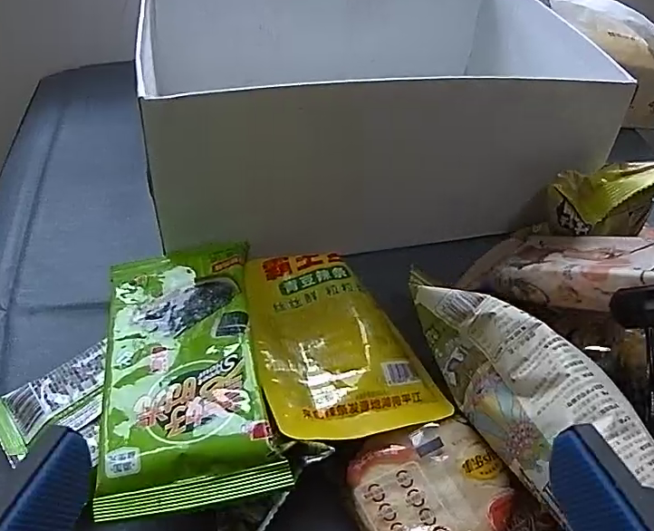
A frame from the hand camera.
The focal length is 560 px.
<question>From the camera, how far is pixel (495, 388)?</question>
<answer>Roughly 23.3 centimetres</answer>
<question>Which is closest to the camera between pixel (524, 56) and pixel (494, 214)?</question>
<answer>Pixel (494, 214)</answer>
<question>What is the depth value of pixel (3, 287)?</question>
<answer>Roughly 30.1 centimetres</answer>
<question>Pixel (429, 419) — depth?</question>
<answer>Roughly 24.6 centimetres</answer>
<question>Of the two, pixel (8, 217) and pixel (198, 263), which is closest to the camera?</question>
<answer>Pixel (198, 263)</answer>
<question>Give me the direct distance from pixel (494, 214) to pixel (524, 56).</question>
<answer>Roughly 15.5 centimetres</answer>
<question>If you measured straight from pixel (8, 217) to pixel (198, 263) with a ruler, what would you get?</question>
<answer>Roughly 17.1 centimetres</answer>
